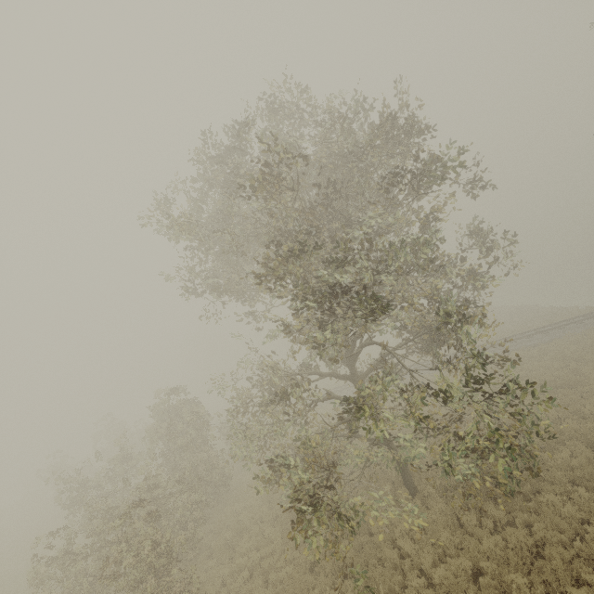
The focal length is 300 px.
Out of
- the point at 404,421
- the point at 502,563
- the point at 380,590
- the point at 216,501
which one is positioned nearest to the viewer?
the point at 404,421

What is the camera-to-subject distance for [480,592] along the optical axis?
7.63 meters

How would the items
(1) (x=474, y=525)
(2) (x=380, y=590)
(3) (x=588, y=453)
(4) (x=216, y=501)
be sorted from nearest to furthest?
(2) (x=380, y=590)
(1) (x=474, y=525)
(3) (x=588, y=453)
(4) (x=216, y=501)

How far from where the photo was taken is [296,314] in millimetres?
7934

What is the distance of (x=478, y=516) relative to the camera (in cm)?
999

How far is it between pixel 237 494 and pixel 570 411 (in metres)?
18.3

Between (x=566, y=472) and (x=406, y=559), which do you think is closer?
(x=406, y=559)

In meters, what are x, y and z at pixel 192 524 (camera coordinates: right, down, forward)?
(-4.82, 10.51, 13.70)

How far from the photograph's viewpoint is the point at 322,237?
9109 millimetres

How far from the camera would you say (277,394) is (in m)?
9.96

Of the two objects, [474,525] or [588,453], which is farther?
[588,453]

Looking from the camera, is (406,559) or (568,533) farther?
(406,559)

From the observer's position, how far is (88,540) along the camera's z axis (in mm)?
19094

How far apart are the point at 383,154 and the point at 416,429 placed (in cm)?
786

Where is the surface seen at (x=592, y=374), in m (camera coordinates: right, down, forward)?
(15.77, 4.13, 15.84)

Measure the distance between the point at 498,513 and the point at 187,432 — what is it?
15.4m

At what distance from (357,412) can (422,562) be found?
18.9 feet

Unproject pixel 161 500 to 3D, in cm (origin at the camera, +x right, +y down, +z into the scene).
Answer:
(-644, 965, 1406)

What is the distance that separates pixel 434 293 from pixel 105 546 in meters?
16.4

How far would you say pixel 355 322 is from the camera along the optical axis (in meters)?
8.52
